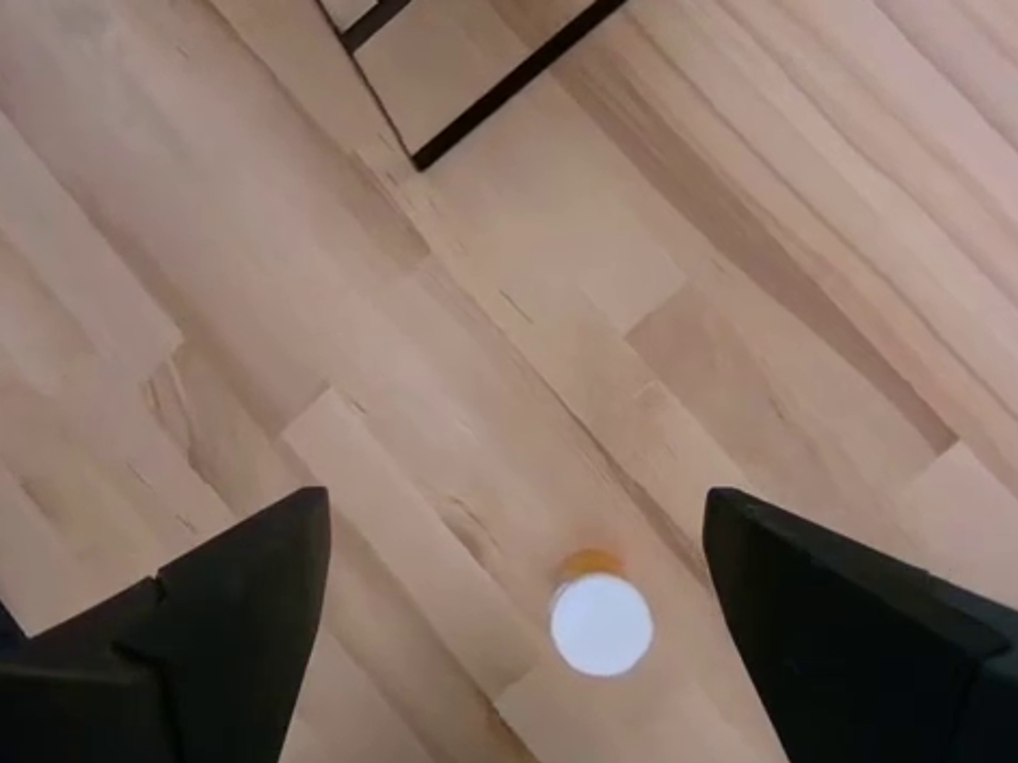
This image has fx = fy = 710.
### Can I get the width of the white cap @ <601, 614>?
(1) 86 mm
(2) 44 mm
2

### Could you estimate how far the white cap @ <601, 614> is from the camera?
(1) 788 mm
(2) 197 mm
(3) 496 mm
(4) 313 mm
4

